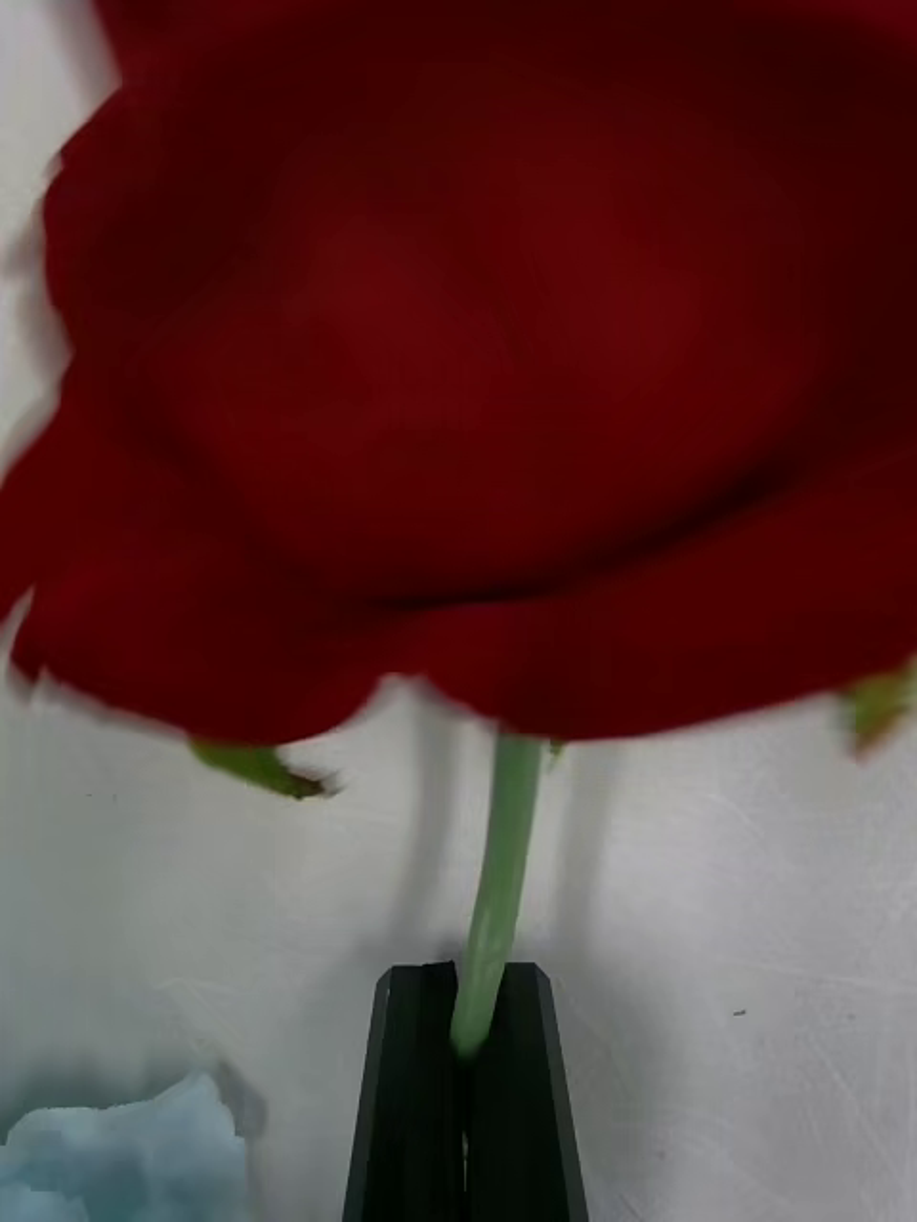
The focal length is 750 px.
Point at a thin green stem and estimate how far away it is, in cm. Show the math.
Pixel: (514, 787)
Opposite edges: (471, 1056), (521, 737)
Size in pixels = √((521 − 471)² + (1056 − 737)²) = 323 px
Physical size ≈ 3.8 cm
Depth = focal length × physical size / size in pixels = 750 × 3.8 / 323 = 8.8 cm
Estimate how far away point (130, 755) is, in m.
0.105
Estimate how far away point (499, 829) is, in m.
0.099
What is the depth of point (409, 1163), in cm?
7.3
